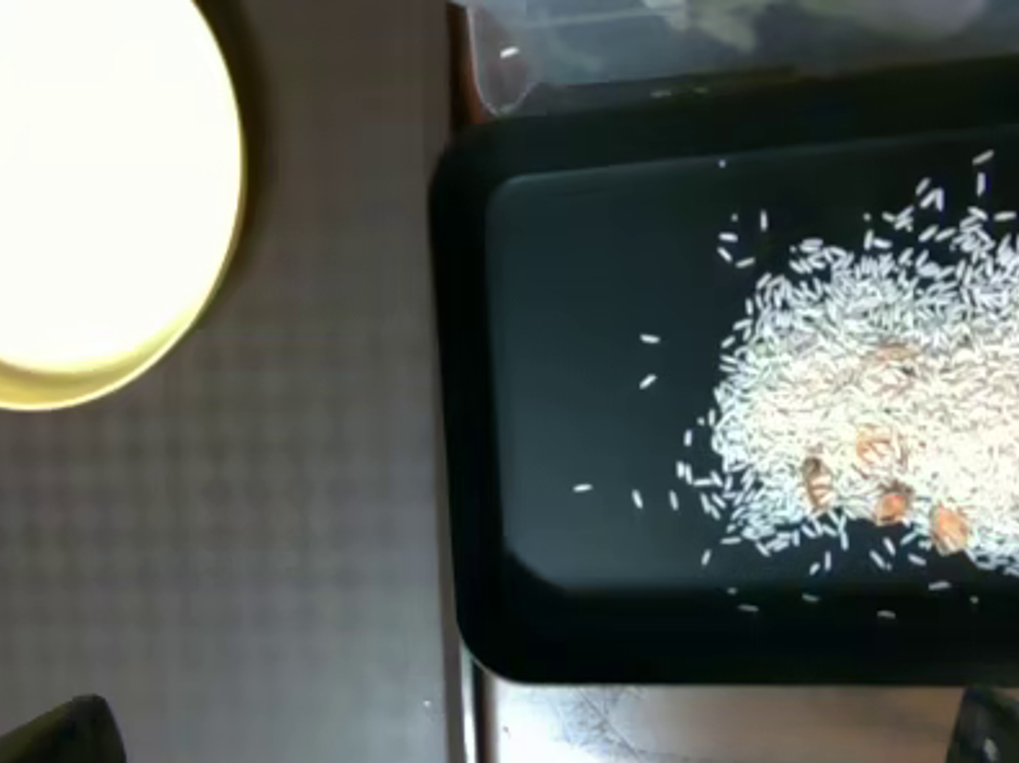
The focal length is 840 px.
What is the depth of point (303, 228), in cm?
32.0
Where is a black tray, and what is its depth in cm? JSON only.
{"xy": [586, 202], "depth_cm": 30.0}
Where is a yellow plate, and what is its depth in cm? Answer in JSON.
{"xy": [29, 143], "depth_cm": 33.0}
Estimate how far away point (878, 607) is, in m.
0.295
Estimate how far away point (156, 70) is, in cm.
31.5
